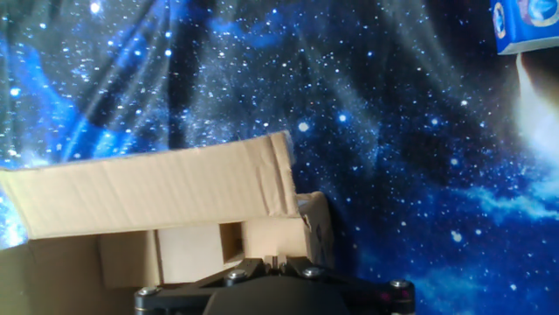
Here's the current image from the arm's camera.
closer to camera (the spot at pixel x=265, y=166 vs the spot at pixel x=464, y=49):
spot at pixel x=265, y=166
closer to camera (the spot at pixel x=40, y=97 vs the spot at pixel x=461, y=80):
spot at pixel x=461, y=80
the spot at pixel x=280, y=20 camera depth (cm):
38.0
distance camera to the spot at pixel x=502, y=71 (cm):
34.0
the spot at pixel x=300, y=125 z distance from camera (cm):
38.2
